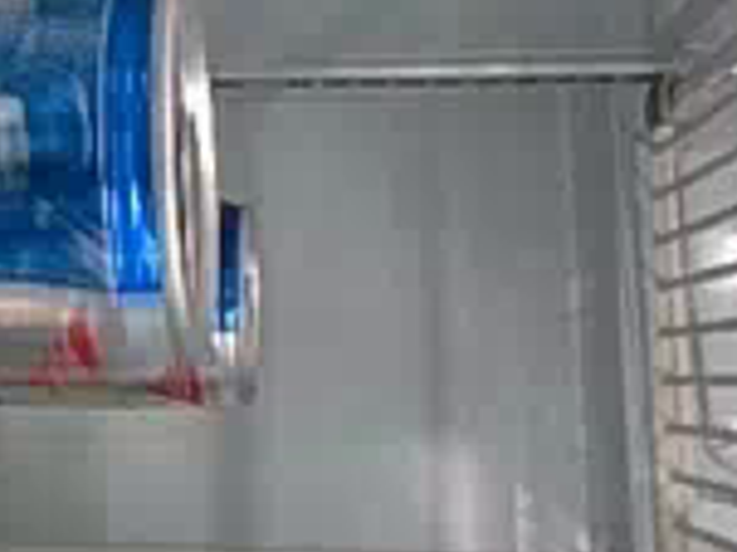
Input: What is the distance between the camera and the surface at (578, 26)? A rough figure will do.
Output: Approximately 35 centimeters.
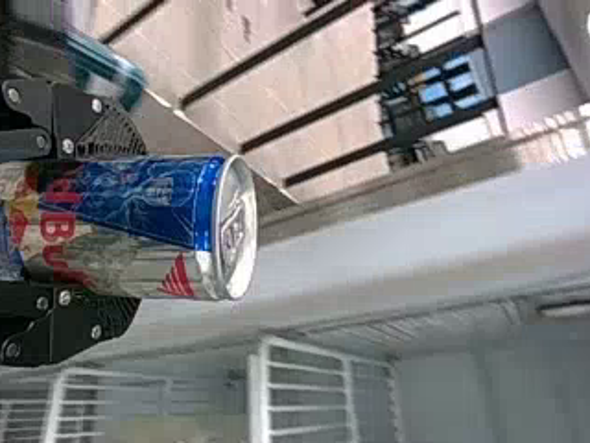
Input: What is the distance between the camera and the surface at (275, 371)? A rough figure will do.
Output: Approximately 33 centimeters.
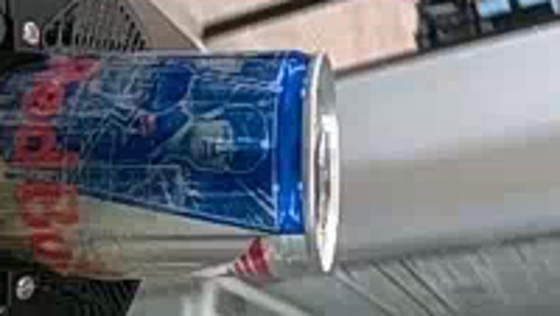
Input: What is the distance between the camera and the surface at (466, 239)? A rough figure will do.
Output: Approximately 27 centimeters.
